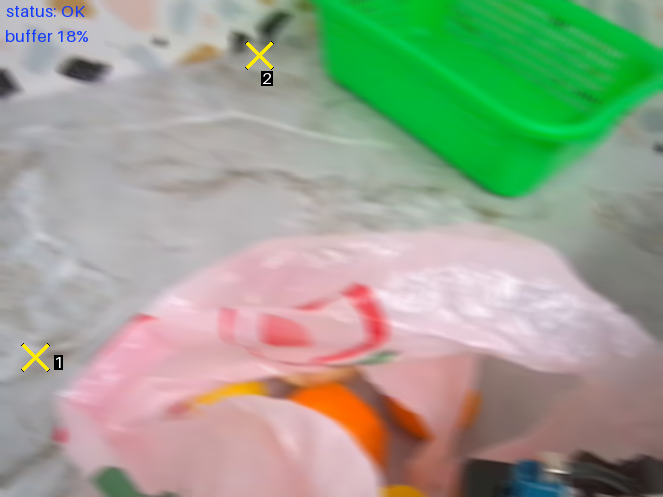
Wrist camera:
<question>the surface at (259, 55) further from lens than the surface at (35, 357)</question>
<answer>Yes</answer>
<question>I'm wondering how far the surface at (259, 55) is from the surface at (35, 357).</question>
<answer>44.9 cm</answer>
